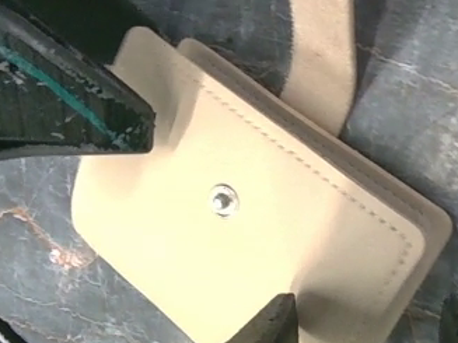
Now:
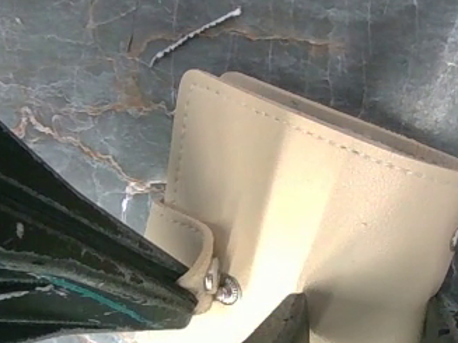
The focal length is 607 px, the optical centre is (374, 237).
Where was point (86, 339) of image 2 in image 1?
[48, 241]
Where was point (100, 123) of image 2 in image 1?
hidden
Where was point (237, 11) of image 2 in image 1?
out of view
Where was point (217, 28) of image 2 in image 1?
out of view
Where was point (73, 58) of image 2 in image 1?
out of view
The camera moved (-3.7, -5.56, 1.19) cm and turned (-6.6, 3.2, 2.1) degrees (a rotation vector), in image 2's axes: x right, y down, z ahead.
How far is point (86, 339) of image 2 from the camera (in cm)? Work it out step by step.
Match in image 1: (48, 241)
Lens distortion: small
Corrected for the turn = (48, 241) rotated by (6.6, -3.2, -2.1) degrees = (0, 183)
Shift in y = 183 − 339 = -156 px
Pixels from centre = 183 − 237 = -54 px
Depth = (focal length × move down − pixels from centre × move ahead) ÷ shift = (607 × (-5.56) − (-54) × 1.19) ÷ (-156) = (-3374.92 − (-64.26)) ÷ (-156) = -3310.66 ÷ (-156) = 21.2 cm
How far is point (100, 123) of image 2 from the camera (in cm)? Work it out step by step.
Match in image 1: hidden, so can't triangulate
Depth by eye ≈ 18.4 cm
